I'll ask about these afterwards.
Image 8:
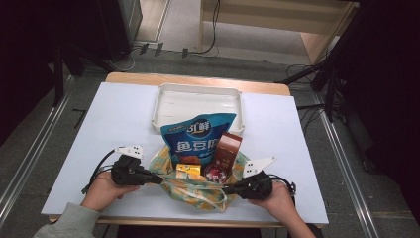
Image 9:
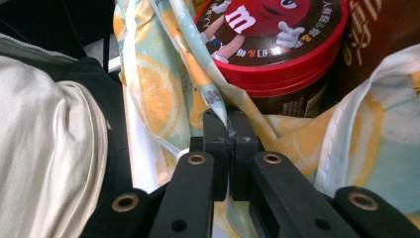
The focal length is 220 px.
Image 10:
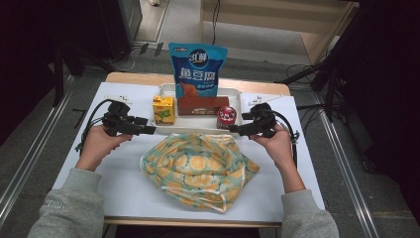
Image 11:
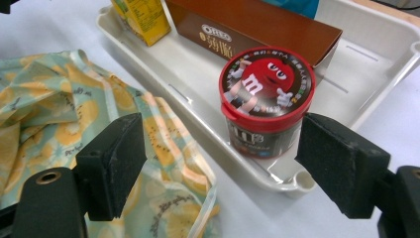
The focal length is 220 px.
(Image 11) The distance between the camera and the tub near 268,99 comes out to 13.8 cm.
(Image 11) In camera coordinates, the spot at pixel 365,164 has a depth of 6.4 cm.
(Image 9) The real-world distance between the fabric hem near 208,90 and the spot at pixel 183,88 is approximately 5.0 cm.
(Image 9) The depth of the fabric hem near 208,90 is 8.2 cm.
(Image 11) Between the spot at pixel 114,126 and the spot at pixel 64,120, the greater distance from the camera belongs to the spot at pixel 64,120.
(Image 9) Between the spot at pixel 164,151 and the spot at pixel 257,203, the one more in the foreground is the spot at pixel 257,203.
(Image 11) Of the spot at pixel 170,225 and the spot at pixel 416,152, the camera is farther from the spot at pixel 416,152.
